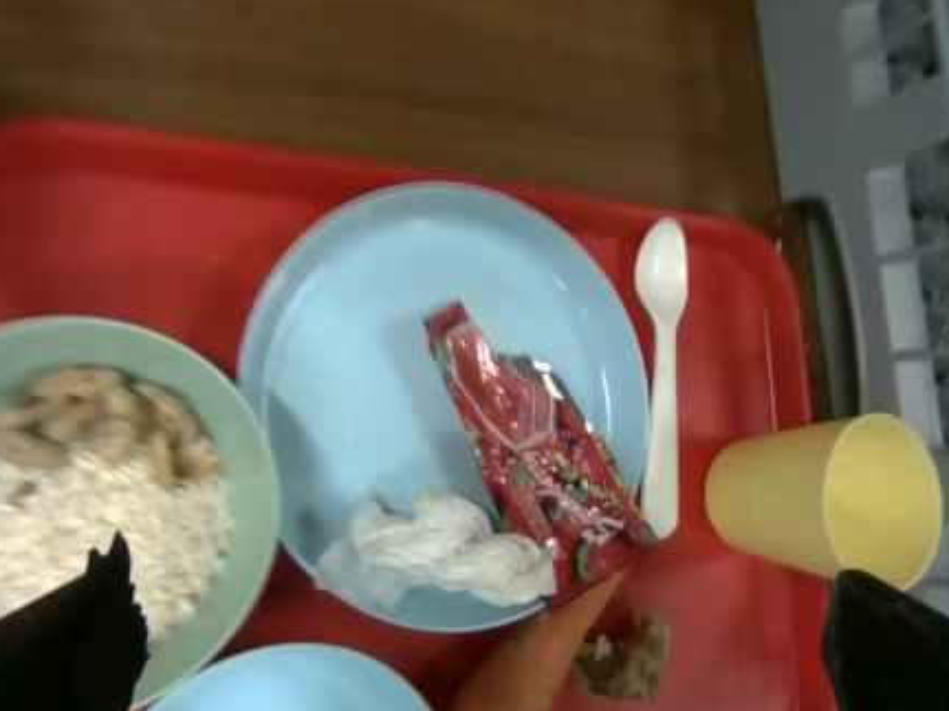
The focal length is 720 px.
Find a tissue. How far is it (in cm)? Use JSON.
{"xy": [428, 555], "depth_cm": 26.1}
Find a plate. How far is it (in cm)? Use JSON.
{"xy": [331, 353], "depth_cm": 29.4}
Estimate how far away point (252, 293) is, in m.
0.287
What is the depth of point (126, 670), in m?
0.092
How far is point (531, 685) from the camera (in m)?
0.278
